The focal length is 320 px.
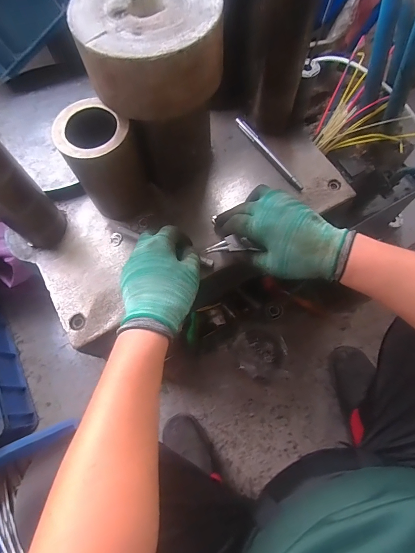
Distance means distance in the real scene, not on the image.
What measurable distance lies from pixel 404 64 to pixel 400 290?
35.3 centimetres

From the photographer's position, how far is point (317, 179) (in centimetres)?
48.8

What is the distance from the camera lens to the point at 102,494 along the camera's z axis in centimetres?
27.5

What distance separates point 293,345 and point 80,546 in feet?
2.167

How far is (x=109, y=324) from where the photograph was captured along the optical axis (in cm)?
41.7

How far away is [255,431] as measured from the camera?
0.763 metres

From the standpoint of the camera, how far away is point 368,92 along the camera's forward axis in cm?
54.5

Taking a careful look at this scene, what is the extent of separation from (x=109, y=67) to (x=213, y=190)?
22.7cm

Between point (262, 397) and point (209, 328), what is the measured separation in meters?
0.216

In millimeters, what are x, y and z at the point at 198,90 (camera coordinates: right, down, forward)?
(-9, -191, 325)

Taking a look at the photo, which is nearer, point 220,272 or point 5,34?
point 5,34

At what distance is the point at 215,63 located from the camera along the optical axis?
32.1cm

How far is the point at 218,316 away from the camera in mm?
843

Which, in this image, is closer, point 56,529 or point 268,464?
point 56,529

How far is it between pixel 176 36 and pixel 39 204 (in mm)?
264

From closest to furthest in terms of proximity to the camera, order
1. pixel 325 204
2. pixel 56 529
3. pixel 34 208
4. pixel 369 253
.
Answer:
pixel 56 529, pixel 369 253, pixel 34 208, pixel 325 204

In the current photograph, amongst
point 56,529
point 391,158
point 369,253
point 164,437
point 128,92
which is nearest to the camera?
point 56,529

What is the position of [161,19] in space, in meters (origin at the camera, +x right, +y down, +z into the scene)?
(-0.043, -0.238, 0.293)

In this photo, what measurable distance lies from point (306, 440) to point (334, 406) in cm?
10.8

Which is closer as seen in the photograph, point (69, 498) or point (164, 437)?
point (69, 498)

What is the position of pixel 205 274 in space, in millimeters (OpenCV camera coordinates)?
(-2, -3, 441)

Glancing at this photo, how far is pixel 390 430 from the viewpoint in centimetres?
51.0

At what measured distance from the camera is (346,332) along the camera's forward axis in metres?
0.849
